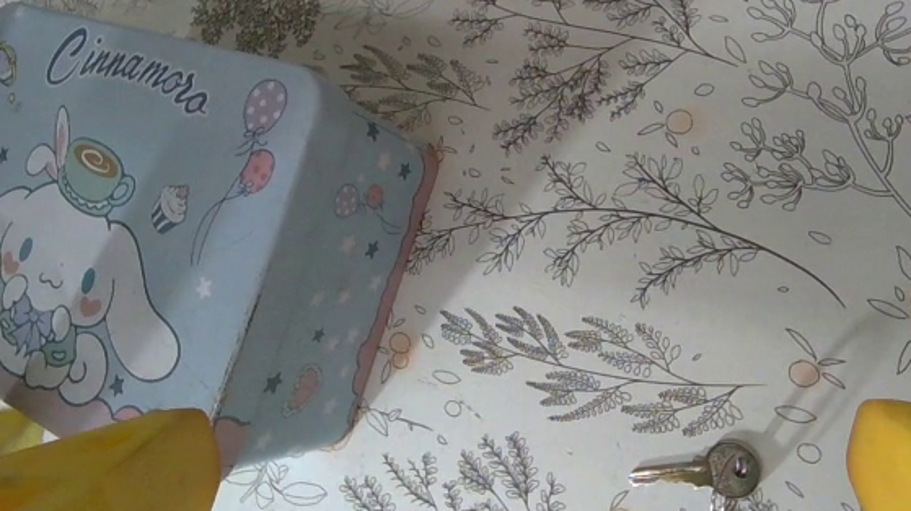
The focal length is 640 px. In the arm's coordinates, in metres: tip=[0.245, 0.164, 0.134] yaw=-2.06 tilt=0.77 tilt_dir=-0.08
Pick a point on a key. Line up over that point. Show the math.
Key: pixel (701, 471)
Where the gripper would land: (667, 394)
Error right in the picture ≈ 0.009 m
Error up in the picture ≈ -0.023 m
Picture right, in the arm's axes = (cos(yaw), sin(yaw)) = (cos(-2.06), sin(-2.06)) = (-0.470, -0.883)
Picture up, in the arm's axes = (-sin(yaw), cos(yaw)) = (0.883, -0.470)
Move = error right × picture right + error up × picture up = 0.009 × (-0.470, -0.883) + (-0.023) × (0.883, -0.470) = (-0.025, 0.003) m
Goal = tip + move = (0.245, 0.164) + (-0.025, 0.003) = (0.220, 0.167) m
Length of the move = √((-0.025)² + 0.003²) = 0.025 m
Already lined up (within 0.02 m)? 0.025 ≥ 0.02, so no
